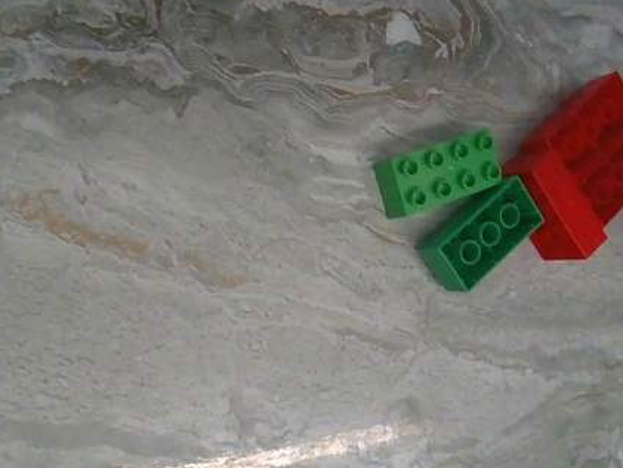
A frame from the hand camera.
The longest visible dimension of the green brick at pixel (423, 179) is 2.6 inches.
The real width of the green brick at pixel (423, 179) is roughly 1.2 inches.
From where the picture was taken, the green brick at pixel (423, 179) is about 12.0 inches away.
